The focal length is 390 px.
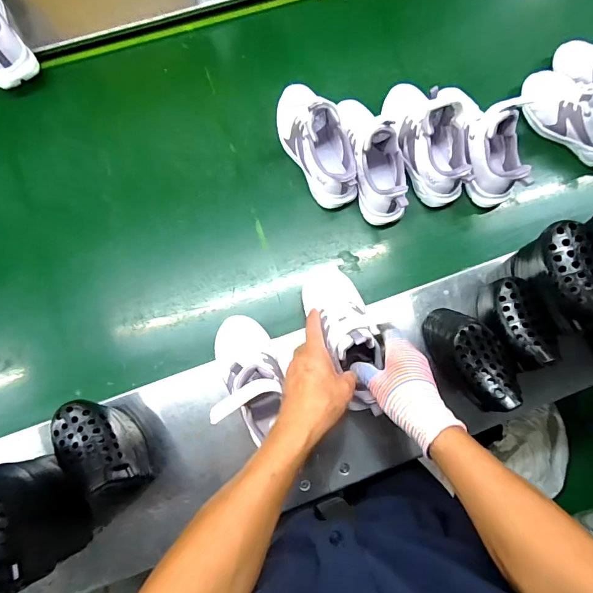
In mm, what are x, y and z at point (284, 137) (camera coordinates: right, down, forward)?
(-17, -260, 642)

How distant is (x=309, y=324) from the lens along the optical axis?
0.50 metres

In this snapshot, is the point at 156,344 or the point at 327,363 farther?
the point at 156,344

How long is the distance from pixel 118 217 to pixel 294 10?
0.47 meters

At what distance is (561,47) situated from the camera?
672 mm

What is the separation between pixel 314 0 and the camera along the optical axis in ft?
2.29

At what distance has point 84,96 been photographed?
2.173 feet

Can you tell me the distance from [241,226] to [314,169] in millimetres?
148

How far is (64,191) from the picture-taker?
0.65m

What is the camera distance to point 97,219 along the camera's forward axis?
0.65 meters

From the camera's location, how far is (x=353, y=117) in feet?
2.02

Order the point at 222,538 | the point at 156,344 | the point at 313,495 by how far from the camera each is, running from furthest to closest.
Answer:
the point at 156,344 → the point at 313,495 → the point at 222,538

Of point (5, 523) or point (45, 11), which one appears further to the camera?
point (45, 11)

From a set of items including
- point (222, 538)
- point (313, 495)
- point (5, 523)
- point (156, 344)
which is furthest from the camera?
point (156, 344)

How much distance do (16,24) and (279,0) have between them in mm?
447

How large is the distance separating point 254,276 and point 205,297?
0.272 ft

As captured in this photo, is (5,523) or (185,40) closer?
(5,523)

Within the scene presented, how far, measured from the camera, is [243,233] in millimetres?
641

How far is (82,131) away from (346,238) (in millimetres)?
467

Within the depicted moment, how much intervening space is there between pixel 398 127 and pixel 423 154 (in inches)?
2.60

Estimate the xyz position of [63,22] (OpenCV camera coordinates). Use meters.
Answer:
(-0.396, -0.469, 0.693)

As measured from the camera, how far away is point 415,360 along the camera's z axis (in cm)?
46.1

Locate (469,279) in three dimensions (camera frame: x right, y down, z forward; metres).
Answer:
(0.276, -0.027, 0.609)
